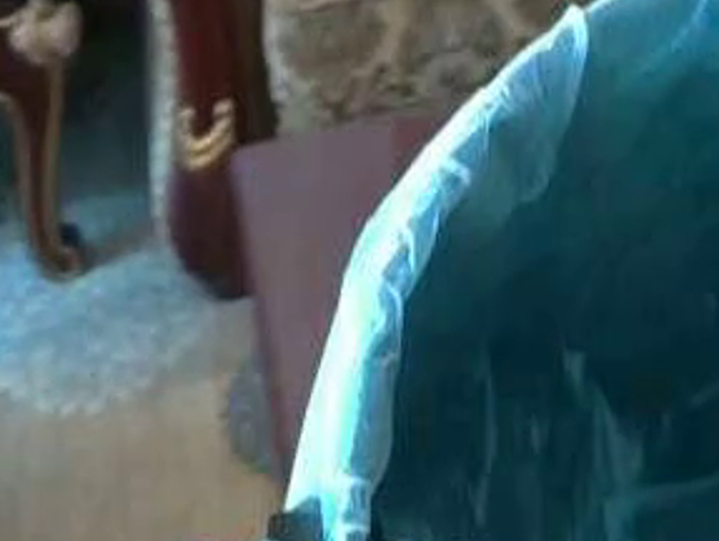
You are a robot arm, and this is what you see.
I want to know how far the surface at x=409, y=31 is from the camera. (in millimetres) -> approx. 1214 mm
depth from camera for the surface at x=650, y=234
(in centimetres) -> approx. 29.9 cm
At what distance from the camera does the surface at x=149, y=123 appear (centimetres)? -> approx. 133.0 cm
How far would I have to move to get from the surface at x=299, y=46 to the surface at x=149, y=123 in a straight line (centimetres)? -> approx. 30.0 cm
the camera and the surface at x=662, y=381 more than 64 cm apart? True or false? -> false
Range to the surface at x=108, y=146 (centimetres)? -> approx. 134.7 cm
